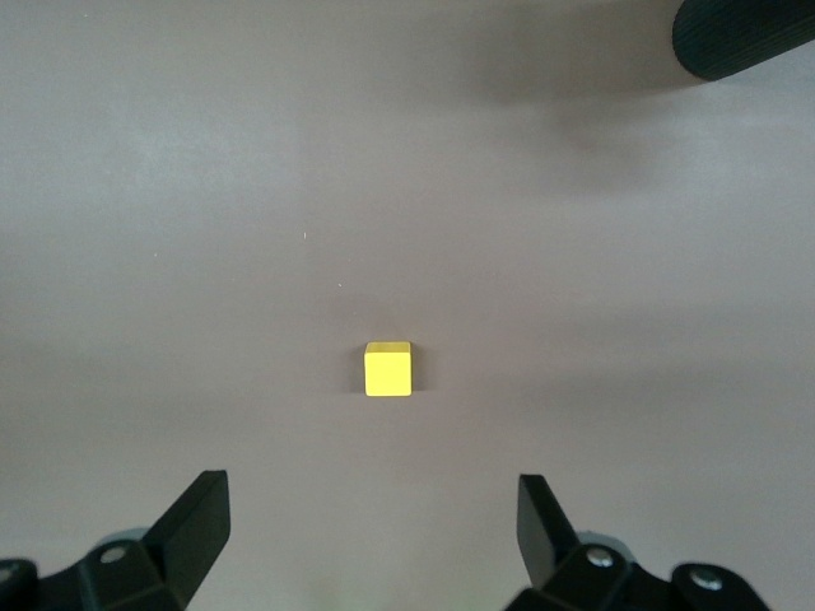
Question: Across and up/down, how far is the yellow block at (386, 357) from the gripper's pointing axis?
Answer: Left 0.012 meters and down 0.036 meters.

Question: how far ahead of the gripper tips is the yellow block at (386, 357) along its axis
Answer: About 0.366 meters.

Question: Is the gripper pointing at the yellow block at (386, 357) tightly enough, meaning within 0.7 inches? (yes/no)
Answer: no

